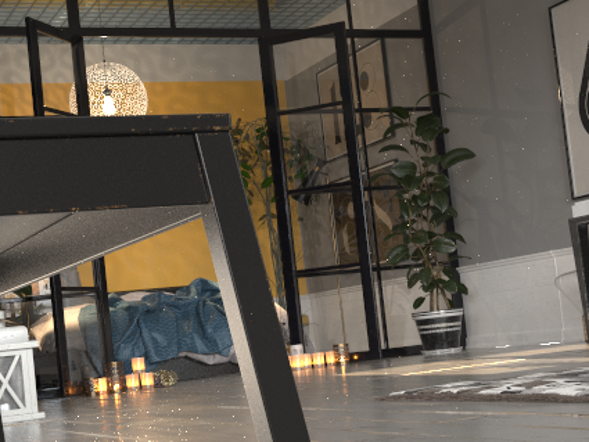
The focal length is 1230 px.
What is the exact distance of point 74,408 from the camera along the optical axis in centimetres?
582

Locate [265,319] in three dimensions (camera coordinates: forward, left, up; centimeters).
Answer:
(119, 3, -10)

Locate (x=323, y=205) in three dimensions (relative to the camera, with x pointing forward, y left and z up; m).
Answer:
(8.37, -0.20, 0.10)

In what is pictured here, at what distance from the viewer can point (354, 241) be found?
828 cm

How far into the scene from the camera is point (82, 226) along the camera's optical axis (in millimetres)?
1736

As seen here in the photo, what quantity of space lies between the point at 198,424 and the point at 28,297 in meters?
4.29

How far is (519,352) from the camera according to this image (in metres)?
6.80

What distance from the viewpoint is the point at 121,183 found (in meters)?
1.17

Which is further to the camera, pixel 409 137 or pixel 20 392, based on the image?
pixel 409 137

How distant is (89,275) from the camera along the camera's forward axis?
7.74 meters

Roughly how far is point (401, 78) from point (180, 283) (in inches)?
121

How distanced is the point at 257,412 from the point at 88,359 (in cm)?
656

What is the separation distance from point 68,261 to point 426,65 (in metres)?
7.49

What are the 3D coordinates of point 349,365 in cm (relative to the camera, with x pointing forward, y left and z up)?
(794, -36, -94)

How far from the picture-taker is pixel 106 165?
117 centimetres

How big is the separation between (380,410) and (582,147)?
181 inches

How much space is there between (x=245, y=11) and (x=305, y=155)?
1.10 m

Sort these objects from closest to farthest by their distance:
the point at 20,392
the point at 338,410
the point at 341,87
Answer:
the point at 338,410, the point at 20,392, the point at 341,87

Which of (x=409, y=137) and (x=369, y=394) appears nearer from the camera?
(x=369, y=394)

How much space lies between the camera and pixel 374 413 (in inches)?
129

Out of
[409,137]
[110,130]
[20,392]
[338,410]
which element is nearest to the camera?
[110,130]

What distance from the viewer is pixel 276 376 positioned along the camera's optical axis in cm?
117

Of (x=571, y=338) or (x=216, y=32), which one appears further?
(x=216, y=32)
